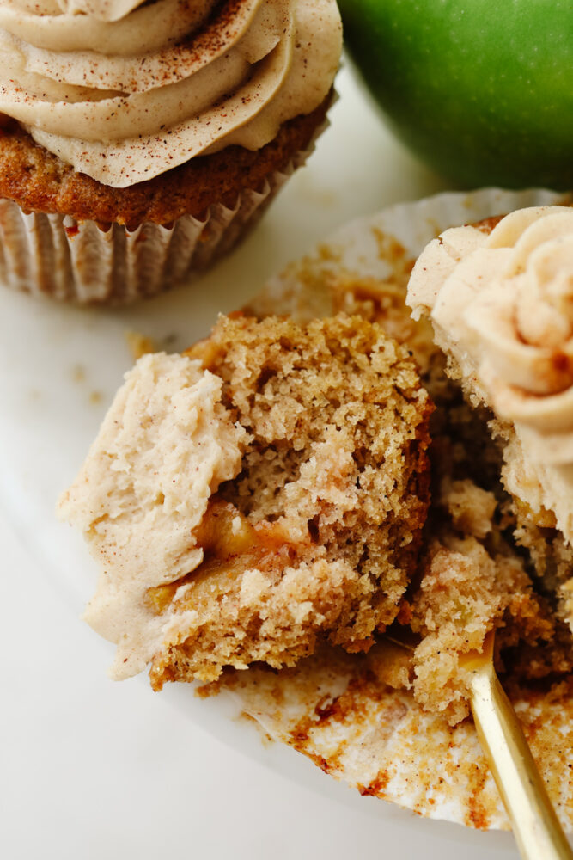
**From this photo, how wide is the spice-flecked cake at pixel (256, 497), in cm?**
5.6 cm

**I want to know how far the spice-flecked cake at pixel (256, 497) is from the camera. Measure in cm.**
20.7 cm

